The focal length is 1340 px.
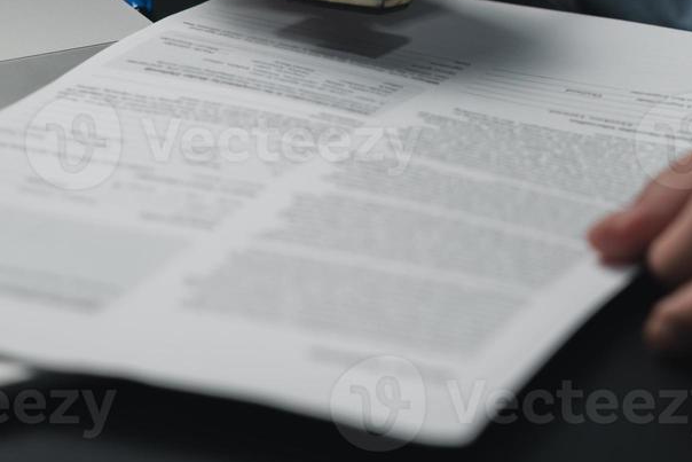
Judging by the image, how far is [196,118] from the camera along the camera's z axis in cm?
56

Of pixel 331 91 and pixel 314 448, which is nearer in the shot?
pixel 314 448

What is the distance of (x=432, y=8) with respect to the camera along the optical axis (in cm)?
71

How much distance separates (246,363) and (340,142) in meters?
0.15

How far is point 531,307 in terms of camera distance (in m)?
0.44

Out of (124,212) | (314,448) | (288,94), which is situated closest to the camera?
(314,448)

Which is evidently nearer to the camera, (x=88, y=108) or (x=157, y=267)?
(x=157, y=267)

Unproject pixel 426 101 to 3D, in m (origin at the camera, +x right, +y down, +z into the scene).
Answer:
(0.04, -0.06, 0.58)

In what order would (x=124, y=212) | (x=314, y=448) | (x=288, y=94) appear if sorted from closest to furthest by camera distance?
1. (x=314, y=448)
2. (x=124, y=212)
3. (x=288, y=94)

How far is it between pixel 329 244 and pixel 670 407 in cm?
13

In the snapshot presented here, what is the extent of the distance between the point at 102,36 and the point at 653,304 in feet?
1.10

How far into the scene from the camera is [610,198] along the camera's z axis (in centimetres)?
51

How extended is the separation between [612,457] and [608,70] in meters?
0.26

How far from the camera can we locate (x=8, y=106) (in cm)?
59

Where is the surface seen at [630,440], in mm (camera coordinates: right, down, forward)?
(90, 66, 418)

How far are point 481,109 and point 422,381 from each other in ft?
0.65

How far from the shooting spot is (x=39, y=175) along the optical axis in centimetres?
51

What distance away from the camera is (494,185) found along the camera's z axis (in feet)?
1.68

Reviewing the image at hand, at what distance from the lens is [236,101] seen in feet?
1.90

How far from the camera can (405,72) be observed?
618mm

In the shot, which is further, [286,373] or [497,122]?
[497,122]

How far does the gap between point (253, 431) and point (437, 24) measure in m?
0.32

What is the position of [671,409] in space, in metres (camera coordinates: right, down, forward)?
(0.11, 0.06, 0.43)
